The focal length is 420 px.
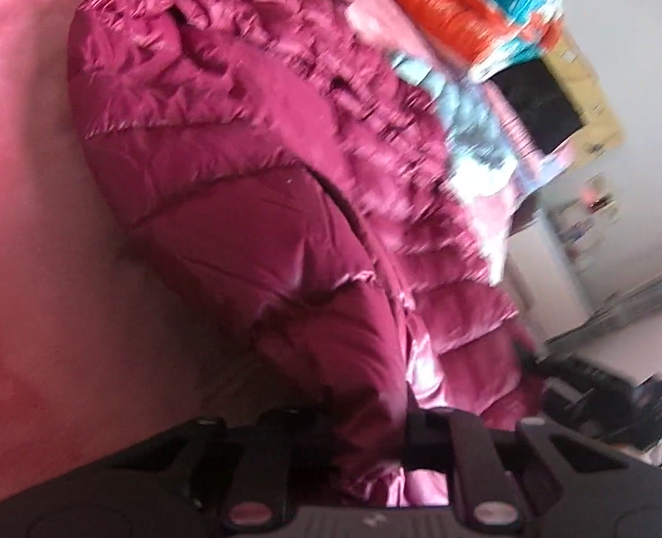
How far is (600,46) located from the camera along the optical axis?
1352 mm

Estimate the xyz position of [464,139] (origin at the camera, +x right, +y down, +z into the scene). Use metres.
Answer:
(0.234, -0.236, 0.700)

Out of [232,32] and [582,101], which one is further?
[582,101]

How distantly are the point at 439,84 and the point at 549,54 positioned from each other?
1060 millimetres

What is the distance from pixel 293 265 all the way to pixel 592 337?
186.2cm

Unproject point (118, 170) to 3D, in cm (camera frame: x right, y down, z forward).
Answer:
(-7.7, -3.6, 13.4)

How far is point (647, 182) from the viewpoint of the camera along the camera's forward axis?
1429 millimetres

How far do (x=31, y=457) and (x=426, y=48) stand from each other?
142.1 centimetres

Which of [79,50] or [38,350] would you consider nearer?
[38,350]

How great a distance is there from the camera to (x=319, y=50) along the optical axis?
0.316 metres

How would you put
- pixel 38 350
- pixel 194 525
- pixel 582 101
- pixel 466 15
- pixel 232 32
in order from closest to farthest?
pixel 194 525 → pixel 38 350 → pixel 232 32 → pixel 466 15 → pixel 582 101

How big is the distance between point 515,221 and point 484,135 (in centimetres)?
87.7

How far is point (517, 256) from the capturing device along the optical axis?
58.27 inches

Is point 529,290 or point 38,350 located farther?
point 529,290

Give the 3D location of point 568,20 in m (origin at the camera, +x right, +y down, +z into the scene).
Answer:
(1.003, -1.120, 1.384)

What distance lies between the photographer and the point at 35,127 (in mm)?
137

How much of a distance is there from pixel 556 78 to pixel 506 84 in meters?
0.232

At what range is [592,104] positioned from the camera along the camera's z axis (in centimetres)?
140.5

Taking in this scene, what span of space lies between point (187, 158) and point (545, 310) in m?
1.645

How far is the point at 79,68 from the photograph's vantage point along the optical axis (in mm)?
141

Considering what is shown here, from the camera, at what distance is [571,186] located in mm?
1624

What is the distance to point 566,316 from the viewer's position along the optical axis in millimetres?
1465

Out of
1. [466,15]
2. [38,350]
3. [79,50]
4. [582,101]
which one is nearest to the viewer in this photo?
[38,350]
